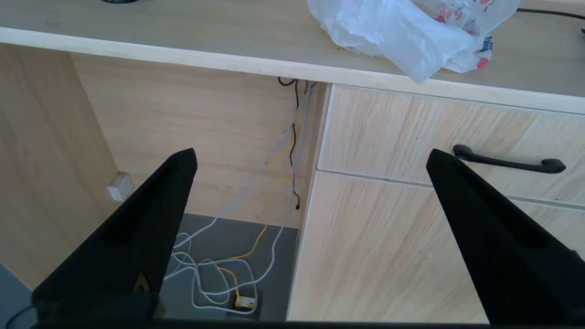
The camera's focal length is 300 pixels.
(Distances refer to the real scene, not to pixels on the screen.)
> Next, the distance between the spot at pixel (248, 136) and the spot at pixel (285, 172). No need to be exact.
18 cm.
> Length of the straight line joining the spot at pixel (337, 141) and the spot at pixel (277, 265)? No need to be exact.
87 cm.
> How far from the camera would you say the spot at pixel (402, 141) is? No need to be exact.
32 cm.
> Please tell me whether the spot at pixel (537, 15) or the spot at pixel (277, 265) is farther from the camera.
The spot at pixel (277, 265).
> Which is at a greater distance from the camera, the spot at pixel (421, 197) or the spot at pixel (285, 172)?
The spot at pixel (285, 172).
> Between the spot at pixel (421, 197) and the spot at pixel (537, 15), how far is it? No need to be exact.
31 cm.
